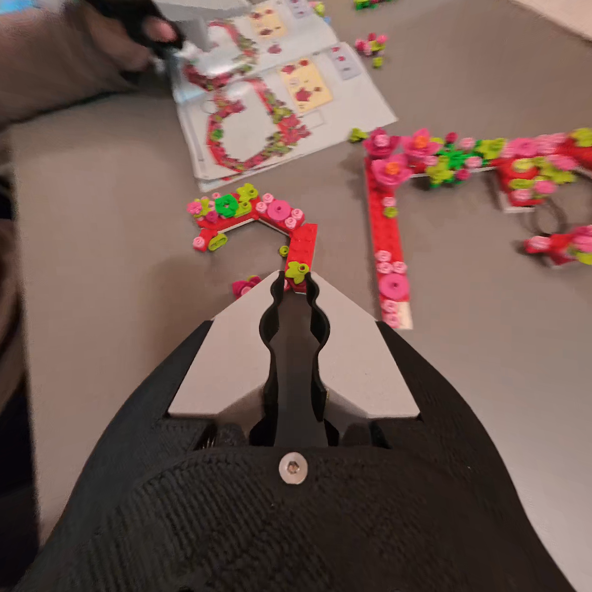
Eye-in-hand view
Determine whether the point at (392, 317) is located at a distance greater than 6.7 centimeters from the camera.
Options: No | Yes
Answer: Yes
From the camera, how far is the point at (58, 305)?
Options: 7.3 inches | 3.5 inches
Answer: 7.3 inches
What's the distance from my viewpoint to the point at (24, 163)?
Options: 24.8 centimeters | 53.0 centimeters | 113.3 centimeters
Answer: 24.8 centimeters
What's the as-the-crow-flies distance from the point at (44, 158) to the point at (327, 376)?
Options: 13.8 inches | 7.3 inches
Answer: 13.8 inches
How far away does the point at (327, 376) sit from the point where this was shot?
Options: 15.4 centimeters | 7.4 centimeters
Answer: 7.4 centimeters
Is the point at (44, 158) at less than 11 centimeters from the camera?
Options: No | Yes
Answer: No
